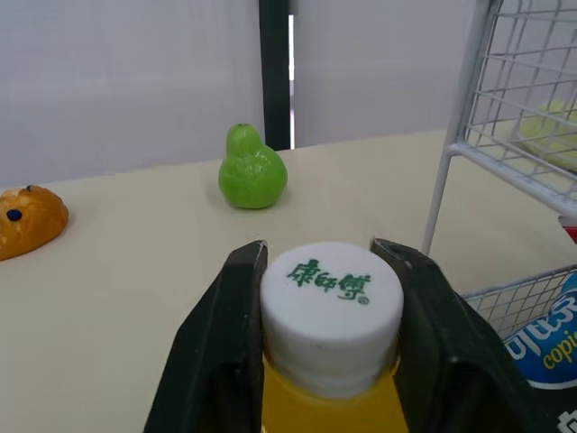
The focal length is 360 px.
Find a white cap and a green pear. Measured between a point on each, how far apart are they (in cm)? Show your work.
White cap: pixel (332, 292), depth ~ 7.0 cm
Green pear: pixel (251, 169), depth ~ 36.1 cm
Difference across the image ~ 7.9 cm
Depth difference = 36.1 - 7.0 = 29.1 cm
Total distance = sqrt(difference across the image**2 + depth difference**2) = sqrt(7.9**2 + 29.1**2) = 30.2 cm
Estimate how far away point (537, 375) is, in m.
0.146
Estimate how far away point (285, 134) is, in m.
0.638
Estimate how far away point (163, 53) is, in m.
0.520
